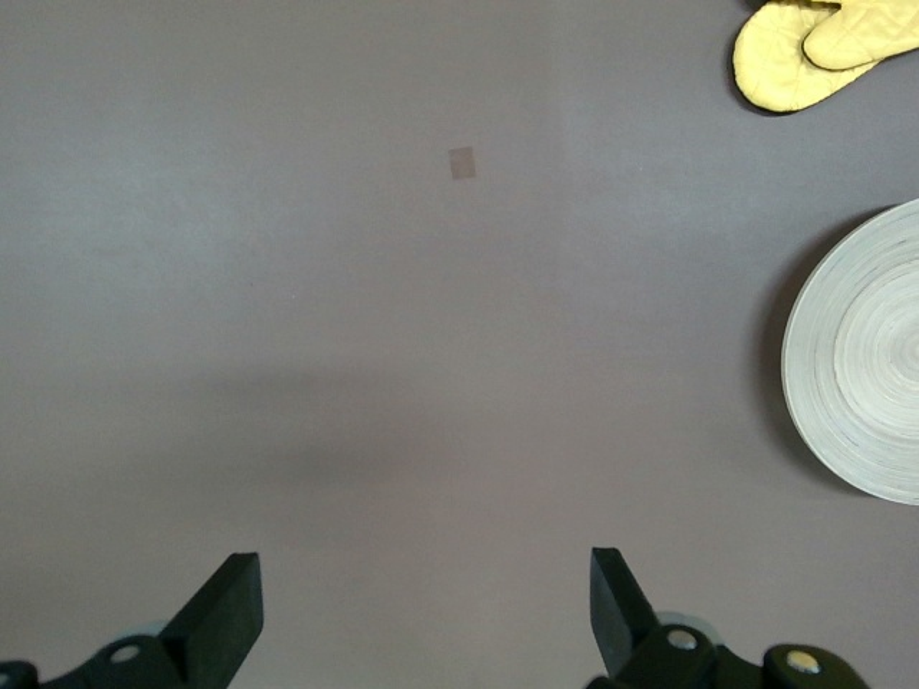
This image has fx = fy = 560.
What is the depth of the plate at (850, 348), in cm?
54.9
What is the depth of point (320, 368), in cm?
59.0
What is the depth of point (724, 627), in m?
0.606
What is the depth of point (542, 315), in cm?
56.8
